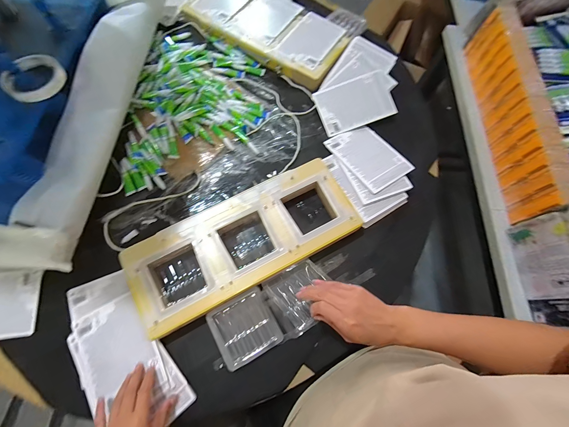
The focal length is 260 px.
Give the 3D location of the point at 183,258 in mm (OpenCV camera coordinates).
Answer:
(-188, 83, 486)

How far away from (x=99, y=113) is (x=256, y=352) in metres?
0.534

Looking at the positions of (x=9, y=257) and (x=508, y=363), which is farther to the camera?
(x=9, y=257)

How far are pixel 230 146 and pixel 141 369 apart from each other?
17.50 inches

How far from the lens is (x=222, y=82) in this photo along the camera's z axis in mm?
635

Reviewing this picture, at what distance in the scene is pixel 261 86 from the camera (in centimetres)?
65.3

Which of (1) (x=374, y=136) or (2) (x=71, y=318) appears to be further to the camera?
(1) (x=374, y=136)

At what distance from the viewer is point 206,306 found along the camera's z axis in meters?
0.454

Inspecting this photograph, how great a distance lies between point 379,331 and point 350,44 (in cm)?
64.5

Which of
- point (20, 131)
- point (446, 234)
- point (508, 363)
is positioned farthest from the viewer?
point (446, 234)

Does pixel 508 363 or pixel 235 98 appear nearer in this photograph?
pixel 508 363

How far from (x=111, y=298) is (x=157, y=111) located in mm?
397

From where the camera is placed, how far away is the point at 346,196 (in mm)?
526

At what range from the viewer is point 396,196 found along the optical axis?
549 mm

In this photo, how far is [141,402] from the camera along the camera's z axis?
0.378 metres

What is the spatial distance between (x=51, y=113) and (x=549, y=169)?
0.902 metres

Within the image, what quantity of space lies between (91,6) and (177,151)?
0.334 metres

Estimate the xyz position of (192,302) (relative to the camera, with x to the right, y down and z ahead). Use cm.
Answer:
(-15.9, 15.4, 45.3)

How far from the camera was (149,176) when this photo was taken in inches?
21.79

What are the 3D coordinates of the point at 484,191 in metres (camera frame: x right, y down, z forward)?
(0.448, -0.050, 0.589)

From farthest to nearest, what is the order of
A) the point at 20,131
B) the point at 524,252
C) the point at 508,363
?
1. the point at 524,252
2. the point at 20,131
3. the point at 508,363

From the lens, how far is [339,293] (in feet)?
1.236

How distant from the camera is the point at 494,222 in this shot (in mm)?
559
